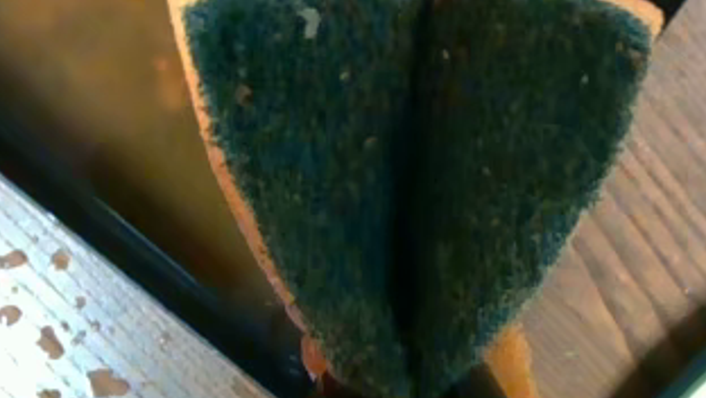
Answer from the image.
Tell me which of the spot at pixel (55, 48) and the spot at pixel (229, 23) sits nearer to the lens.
the spot at pixel (229, 23)

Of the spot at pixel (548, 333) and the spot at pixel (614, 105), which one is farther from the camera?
the spot at pixel (548, 333)

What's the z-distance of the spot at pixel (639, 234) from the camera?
30.1 centimeters

